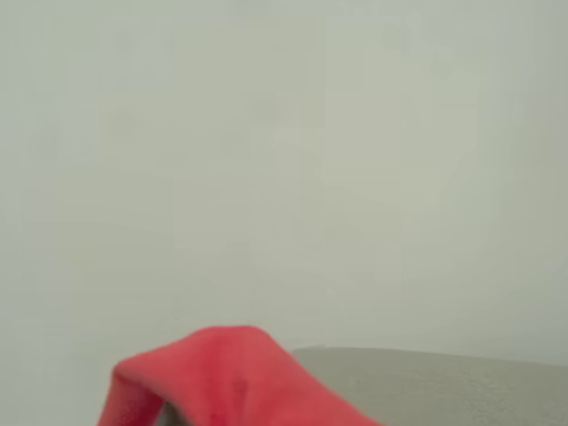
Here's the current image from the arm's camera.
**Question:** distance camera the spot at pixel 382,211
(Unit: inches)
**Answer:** 27 inches

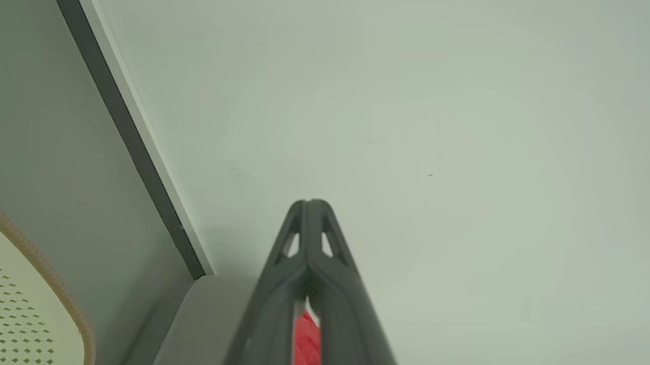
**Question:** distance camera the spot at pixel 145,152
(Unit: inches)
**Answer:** 27 inches

